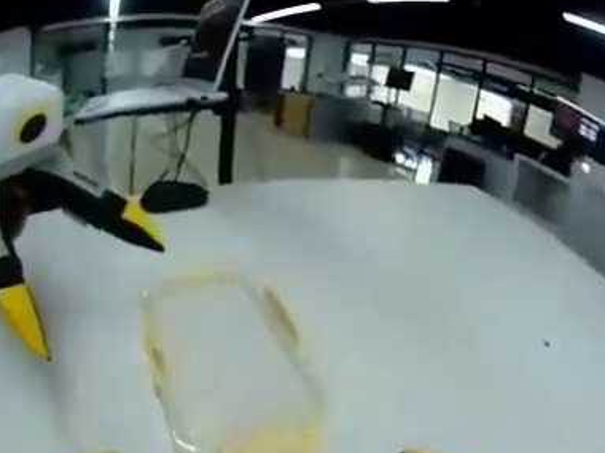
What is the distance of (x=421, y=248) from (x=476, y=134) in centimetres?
429.8

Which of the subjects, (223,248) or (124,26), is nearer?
(223,248)

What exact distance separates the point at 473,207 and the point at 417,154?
3.894 meters

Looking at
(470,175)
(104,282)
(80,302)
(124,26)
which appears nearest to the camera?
(80,302)

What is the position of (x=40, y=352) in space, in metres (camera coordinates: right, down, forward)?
(-0.148, 0.065, 0.139)

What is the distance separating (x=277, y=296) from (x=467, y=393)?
19.7 centimetres

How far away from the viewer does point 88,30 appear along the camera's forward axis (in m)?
3.816

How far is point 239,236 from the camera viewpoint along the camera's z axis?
41.2 cm

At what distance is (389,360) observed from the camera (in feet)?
0.854

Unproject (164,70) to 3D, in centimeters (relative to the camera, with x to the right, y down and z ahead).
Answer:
(-201.9, -257.5, 462.7)

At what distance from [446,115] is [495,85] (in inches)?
38.08

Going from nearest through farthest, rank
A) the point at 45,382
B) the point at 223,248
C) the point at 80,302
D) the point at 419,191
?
the point at 45,382
the point at 80,302
the point at 223,248
the point at 419,191

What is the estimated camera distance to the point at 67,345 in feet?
0.675

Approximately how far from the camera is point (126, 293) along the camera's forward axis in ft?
0.914

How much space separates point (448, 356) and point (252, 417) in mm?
189

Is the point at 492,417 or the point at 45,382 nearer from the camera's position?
the point at 45,382

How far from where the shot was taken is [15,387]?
0.156 m

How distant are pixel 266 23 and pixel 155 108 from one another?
208.58 inches

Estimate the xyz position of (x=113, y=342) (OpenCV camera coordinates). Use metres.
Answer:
(-0.147, 0.086, 0.222)

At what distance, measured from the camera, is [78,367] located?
0.625ft

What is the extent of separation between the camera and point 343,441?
0.603 ft

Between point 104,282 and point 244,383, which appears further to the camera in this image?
point 104,282

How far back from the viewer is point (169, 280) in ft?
1.009
